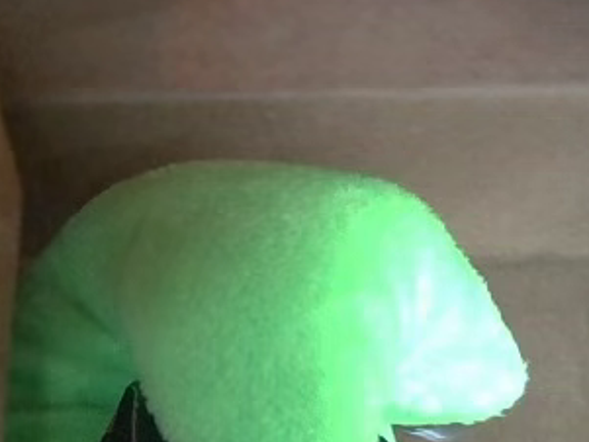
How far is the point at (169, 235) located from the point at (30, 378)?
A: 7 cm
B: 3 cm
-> B: 3 cm
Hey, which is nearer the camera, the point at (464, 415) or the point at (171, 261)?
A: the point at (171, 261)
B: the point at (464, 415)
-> A: the point at (171, 261)
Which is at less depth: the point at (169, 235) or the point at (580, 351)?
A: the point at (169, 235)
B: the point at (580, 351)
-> A: the point at (169, 235)
